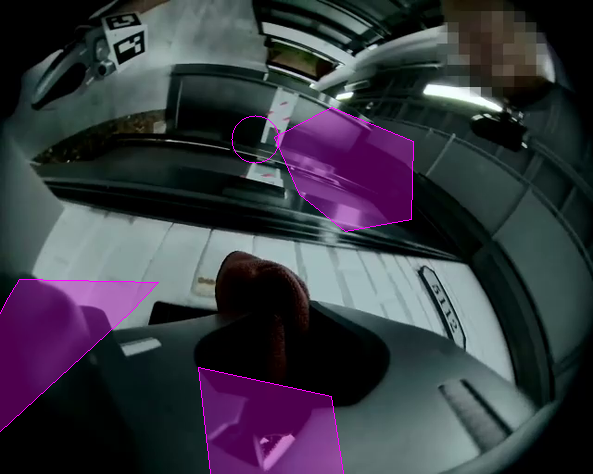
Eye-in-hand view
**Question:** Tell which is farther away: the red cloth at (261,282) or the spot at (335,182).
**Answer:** The spot at (335,182)

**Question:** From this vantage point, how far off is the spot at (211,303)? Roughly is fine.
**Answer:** 12 cm

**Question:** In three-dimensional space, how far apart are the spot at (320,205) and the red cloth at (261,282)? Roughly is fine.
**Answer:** 19 cm

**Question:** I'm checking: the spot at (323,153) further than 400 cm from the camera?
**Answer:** No

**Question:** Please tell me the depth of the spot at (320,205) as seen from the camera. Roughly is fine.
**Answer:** 25 cm

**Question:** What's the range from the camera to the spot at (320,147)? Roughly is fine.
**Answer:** 176 cm

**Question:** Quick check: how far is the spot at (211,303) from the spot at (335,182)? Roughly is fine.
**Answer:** 123 cm

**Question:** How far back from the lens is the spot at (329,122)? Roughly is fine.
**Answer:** 151 cm

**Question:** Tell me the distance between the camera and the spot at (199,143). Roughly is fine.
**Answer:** 81 cm

